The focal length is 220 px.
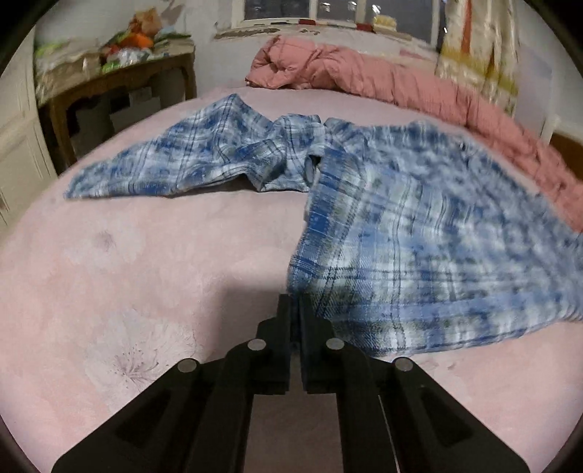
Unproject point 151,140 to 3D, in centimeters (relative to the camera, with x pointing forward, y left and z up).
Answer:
(22.3, 17.7, 13.0)

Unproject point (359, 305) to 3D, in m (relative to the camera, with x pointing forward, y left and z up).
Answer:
(0.118, -0.038, -0.035)

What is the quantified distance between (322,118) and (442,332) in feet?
1.467

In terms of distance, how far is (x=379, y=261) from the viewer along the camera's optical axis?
13.7cm

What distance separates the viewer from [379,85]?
65.5 centimetres

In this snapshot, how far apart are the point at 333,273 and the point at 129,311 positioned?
0.423ft

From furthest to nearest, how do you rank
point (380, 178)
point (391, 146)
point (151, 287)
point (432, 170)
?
point (391, 146) > point (432, 170) > point (380, 178) > point (151, 287)

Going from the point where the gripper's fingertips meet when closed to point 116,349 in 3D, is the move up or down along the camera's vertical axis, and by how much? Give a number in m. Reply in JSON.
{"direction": "down", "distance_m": 0.027}

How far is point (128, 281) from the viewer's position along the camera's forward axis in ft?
0.402

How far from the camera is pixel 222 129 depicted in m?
0.238

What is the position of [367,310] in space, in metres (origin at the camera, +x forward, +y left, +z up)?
(0.116, -0.043, -0.037)

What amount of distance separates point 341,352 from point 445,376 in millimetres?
85

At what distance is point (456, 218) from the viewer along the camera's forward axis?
166 millimetres

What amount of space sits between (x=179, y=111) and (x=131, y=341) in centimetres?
59.9

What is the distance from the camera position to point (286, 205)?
0.194 meters

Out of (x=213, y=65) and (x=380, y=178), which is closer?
(x=380, y=178)

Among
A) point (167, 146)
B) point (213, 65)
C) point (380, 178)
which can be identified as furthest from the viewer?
point (213, 65)

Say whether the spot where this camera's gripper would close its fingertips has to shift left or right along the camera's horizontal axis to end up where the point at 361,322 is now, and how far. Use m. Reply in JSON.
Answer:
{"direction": "right", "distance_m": 0.038}

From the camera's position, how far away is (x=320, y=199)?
0.468 feet

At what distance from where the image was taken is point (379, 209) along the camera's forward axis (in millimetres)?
159

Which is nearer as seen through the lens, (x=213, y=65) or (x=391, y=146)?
(x=391, y=146)

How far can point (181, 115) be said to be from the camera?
44.1 cm

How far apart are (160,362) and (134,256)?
85 mm

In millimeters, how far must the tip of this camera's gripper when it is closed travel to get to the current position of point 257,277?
25

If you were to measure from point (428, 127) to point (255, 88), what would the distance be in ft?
2.079

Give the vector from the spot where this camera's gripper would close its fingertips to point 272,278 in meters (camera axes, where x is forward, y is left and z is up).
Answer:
(0.008, 0.011, 0.013)
